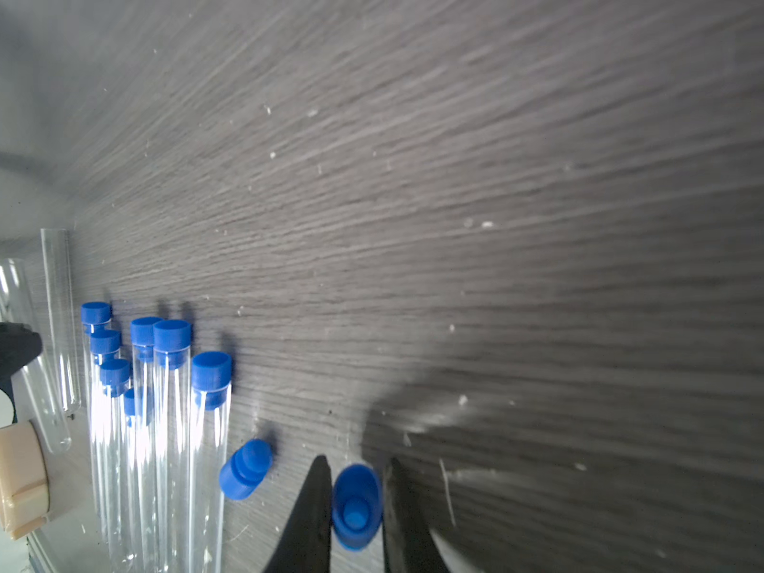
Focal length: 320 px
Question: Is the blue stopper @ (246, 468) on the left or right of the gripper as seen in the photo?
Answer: left

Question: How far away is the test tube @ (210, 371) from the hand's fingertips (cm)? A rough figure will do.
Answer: 8 cm

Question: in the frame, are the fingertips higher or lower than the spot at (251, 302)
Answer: lower

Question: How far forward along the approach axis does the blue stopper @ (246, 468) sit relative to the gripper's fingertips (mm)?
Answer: 19 mm

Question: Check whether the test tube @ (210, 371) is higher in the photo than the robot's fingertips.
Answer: yes

